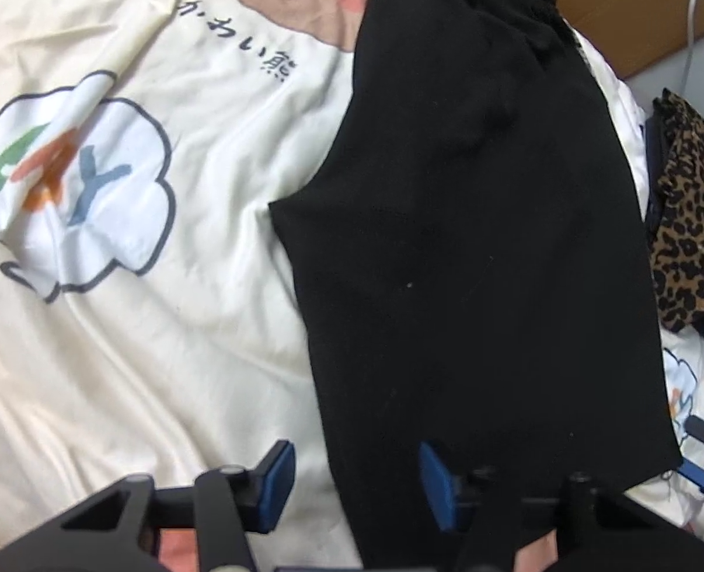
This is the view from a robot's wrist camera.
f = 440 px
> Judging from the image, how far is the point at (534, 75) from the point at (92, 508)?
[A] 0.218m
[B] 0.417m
[B]
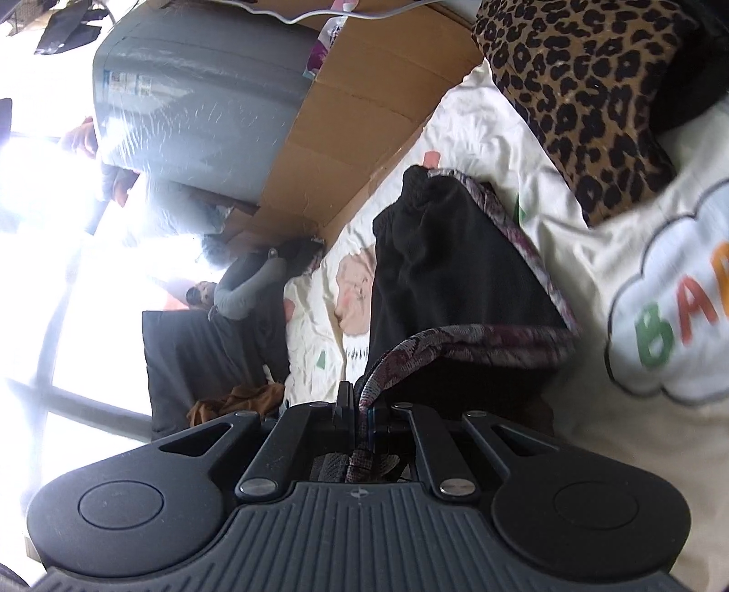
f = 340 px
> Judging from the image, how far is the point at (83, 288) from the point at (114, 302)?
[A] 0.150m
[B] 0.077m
[A]
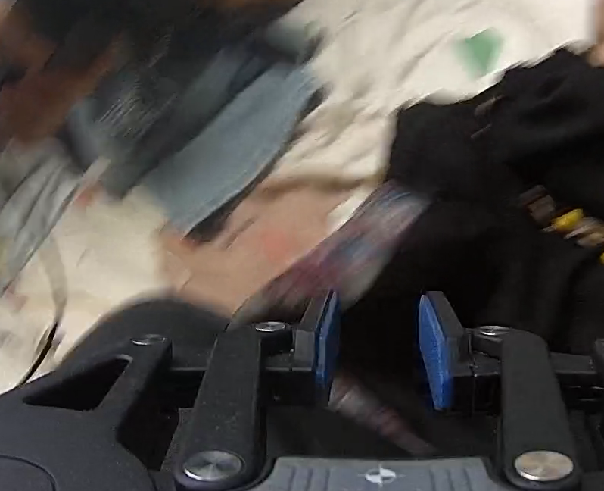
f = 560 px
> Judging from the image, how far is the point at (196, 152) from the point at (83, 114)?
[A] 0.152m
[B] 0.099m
[A]
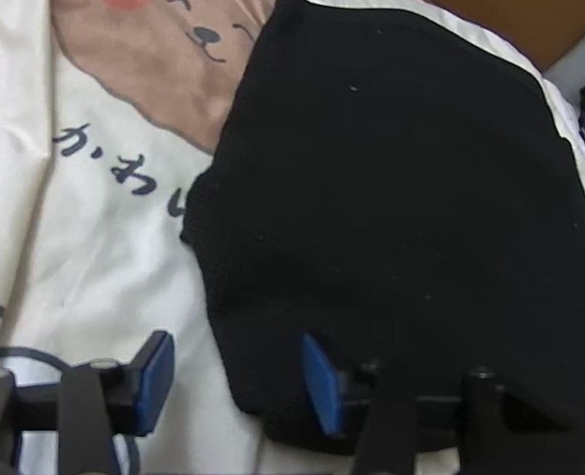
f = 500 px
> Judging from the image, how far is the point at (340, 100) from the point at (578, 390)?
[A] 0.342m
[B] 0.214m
[B]
